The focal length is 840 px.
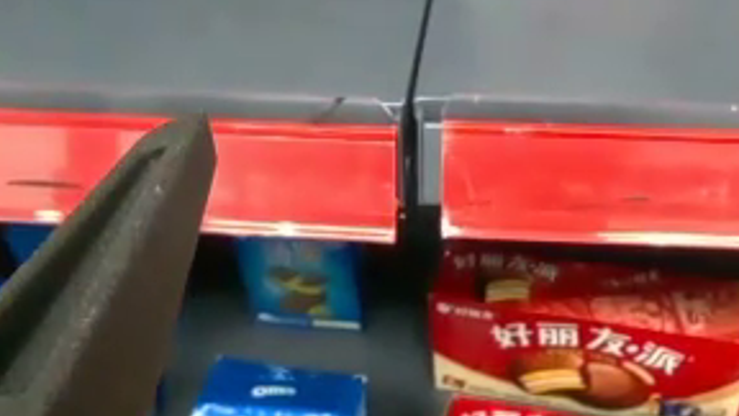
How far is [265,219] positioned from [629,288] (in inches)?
13.23

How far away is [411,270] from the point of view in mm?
695

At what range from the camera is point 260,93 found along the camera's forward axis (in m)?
0.298

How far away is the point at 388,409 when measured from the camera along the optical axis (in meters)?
0.629

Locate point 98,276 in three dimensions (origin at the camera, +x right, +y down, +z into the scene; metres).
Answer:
(-0.027, 0.007, 0.091)

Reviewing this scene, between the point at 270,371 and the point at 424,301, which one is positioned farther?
the point at 424,301

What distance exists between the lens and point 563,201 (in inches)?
11.31

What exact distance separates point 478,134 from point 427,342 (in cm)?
39.7

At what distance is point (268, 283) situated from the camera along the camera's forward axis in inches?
26.65

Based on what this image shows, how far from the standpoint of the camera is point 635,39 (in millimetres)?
308

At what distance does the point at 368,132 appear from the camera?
0.949 feet

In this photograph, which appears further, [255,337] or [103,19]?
[255,337]

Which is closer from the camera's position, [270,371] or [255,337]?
[270,371]

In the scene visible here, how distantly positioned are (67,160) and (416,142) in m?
0.123

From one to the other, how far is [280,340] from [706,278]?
0.324 meters

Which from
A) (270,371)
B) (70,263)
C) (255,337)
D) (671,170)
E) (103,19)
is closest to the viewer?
(70,263)

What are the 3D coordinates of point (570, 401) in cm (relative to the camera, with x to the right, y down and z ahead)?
(14.8, 14.0, 60.3)

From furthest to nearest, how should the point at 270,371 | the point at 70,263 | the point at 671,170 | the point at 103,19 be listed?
the point at 270,371 > the point at 103,19 > the point at 671,170 > the point at 70,263

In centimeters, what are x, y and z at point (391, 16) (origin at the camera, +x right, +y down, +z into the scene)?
(1.0, -7.6, 33.1)

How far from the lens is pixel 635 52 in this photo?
0.991ft

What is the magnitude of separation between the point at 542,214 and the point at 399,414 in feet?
1.208

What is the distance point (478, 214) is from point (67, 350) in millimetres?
219

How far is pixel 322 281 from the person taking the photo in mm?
660
